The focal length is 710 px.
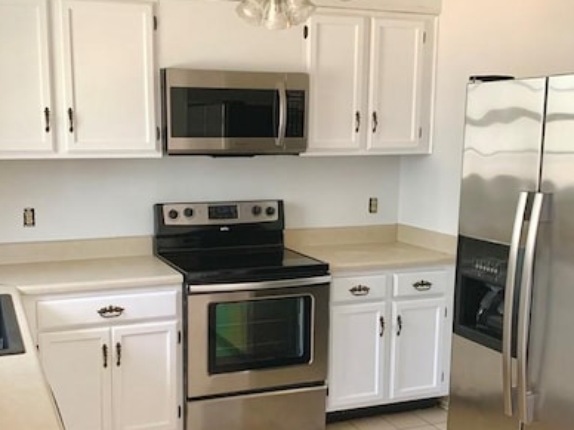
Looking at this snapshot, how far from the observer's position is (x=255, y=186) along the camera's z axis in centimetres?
401

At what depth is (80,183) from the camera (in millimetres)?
3604

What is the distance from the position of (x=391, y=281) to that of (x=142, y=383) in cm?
139

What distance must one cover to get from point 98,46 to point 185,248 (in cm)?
112

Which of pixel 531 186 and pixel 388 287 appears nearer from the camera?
pixel 531 186

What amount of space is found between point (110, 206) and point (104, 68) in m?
0.74

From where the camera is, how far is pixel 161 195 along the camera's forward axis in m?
3.77

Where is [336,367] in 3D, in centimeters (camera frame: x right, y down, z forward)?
(26, 80, 368)

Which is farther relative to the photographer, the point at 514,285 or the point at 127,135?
the point at 127,135

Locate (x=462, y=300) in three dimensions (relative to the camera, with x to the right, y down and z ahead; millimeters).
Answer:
(630, 311, 2573)

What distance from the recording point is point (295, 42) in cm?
370

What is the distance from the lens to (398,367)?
12.6ft

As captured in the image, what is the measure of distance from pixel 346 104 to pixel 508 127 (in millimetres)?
1580

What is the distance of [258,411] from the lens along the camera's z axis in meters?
3.46

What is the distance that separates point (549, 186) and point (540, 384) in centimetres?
62

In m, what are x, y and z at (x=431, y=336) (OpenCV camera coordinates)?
(0.79, 0.67, 3.90)

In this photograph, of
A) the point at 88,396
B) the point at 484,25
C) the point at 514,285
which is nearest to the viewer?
the point at 514,285

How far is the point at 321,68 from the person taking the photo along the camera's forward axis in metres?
3.76

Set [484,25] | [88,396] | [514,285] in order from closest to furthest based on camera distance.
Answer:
1. [514,285]
2. [88,396]
3. [484,25]

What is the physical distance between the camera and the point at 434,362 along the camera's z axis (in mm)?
3926

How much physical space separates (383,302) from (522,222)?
1578 mm

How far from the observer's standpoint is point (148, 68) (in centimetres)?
338

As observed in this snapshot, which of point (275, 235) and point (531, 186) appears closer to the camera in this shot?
point (531, 186)
